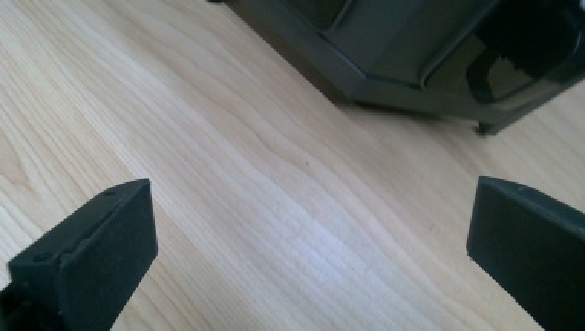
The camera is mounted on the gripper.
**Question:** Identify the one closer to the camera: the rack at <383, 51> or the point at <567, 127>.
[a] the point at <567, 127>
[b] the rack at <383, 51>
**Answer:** b

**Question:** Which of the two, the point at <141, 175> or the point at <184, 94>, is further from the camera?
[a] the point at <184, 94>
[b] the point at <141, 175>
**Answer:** a

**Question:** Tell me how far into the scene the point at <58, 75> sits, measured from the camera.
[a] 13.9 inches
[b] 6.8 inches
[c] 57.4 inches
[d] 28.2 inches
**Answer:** b

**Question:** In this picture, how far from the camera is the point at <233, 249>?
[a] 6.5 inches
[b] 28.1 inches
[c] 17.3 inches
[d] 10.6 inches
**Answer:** a

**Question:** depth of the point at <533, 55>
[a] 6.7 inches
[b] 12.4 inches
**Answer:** a

